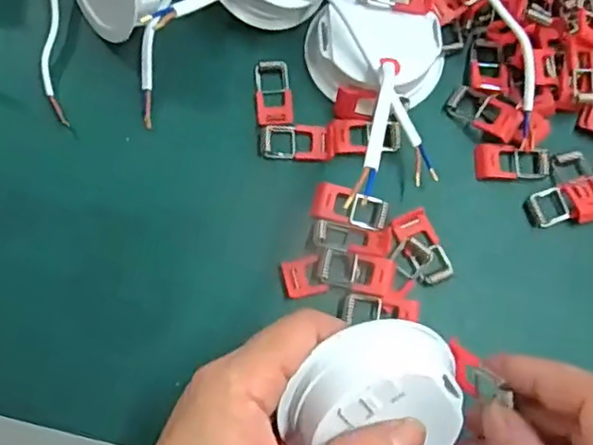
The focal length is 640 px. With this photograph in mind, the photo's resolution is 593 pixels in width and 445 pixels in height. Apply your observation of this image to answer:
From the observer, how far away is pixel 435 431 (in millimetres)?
243

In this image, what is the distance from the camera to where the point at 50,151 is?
12.57 inches

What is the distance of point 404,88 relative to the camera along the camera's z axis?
32.4 centimetres

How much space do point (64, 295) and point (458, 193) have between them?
0.20 meters

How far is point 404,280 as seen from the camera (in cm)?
31.2

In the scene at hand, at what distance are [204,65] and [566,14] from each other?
0.623 ft

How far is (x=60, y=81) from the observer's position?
328mm

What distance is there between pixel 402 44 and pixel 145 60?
13.1cm

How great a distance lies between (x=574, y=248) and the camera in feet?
1.07

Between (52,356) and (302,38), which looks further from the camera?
(302,38)

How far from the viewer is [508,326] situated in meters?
0.31

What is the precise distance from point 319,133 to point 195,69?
7.3 centimetres

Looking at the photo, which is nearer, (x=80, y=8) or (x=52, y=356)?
(x=52, y=356)

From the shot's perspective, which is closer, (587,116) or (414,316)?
(414,316)

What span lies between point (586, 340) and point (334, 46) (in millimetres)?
189

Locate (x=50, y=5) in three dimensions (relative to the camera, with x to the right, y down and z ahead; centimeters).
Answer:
(-12.7, -11.3, 32.7)

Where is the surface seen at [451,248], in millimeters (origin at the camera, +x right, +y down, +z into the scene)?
(77, 13, 320)

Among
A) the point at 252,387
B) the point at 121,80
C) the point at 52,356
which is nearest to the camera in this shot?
the point at 252,387

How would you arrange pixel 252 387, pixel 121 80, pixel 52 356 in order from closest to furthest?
pixel 252 387 → pixel 52 356 → pixel 121 80

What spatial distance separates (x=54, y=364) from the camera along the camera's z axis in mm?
293

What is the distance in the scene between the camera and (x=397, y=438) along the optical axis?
22.6cm

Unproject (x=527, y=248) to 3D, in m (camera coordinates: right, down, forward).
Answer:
(0.115, 0.013, 0.324)

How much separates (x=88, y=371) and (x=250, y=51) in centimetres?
18.1
